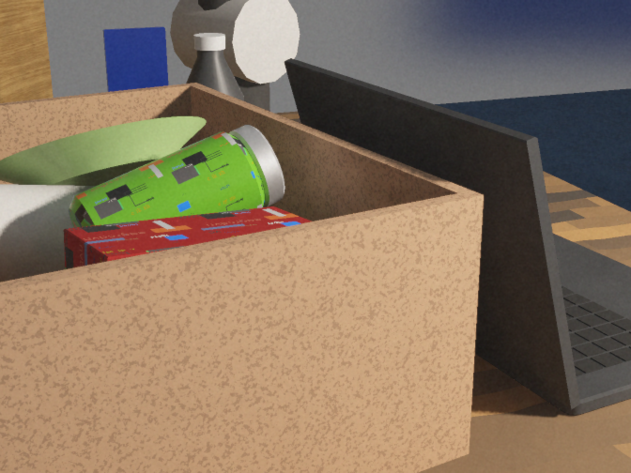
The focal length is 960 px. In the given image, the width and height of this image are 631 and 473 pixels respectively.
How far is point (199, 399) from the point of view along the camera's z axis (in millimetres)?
485

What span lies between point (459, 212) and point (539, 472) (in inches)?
6.76

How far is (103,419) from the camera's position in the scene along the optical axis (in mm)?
460

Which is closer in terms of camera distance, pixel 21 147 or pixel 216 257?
pixel 216 257

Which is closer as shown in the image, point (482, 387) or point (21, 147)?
point (482, 387)

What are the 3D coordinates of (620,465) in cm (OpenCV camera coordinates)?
(18.7, 14.1, 58.8)

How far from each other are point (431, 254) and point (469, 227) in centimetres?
2.9

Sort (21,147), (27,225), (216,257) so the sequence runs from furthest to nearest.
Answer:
(21,147) → (27,225) → (216,257)

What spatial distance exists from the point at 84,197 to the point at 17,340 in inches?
7.12

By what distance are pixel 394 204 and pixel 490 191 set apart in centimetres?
6.1

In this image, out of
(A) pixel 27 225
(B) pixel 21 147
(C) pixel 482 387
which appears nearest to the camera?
(A) pixel 27 225

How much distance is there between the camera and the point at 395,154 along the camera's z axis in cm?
70.3

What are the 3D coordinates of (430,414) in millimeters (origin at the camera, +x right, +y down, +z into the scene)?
(69, 106, 573)

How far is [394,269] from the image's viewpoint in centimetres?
52.6

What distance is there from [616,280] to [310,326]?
0.424 m

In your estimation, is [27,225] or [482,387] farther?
[482,387]

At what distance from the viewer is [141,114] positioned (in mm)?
839

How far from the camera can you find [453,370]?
0.572 m

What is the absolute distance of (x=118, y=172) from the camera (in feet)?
2.275

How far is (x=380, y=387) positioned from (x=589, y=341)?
0.245 m

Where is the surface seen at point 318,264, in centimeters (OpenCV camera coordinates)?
(0.2, 1.4, 49.8)

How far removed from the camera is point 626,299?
0.796 m

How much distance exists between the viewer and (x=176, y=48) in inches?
45.21
